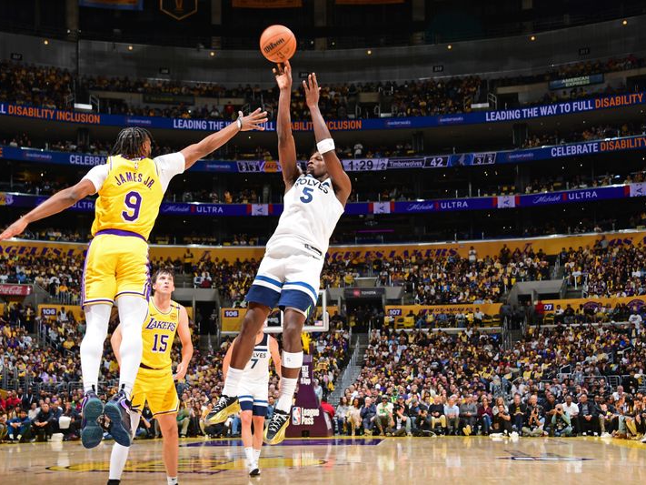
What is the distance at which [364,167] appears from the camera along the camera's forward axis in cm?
4779

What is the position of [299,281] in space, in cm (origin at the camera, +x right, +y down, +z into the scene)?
(-21, 35, 723)

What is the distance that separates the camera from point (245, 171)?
4827 cm

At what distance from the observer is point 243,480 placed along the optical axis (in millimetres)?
10123

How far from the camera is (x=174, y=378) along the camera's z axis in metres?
8.85

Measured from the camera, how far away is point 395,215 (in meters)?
50.3

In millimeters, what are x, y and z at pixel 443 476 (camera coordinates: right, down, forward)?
(1613, 3118, 10636)

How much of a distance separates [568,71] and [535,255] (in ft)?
43.3

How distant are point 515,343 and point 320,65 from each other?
2677cm

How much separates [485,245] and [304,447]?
96.4 ft

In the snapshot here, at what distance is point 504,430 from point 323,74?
35074 mm

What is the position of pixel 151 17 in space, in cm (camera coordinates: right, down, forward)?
(-1184, -1547, 5489)

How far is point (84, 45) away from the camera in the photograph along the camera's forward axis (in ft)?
173

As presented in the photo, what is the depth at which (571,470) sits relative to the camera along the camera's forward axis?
11451 mm

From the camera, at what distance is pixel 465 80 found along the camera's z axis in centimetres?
5155

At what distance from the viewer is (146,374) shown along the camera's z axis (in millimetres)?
9067

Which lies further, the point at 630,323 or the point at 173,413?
the point at 630,323

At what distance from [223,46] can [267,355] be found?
1798 inches

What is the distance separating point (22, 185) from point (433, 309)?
78.6 feet

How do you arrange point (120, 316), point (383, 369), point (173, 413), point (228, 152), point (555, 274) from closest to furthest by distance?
point (120, 316)
point (173, 413)
point (383, 369)
point (555, 274)
point (228, 152)

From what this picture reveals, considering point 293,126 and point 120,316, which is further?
point 293,126

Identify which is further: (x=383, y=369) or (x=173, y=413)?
(x=383, y=369)

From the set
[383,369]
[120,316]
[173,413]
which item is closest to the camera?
[120,316]
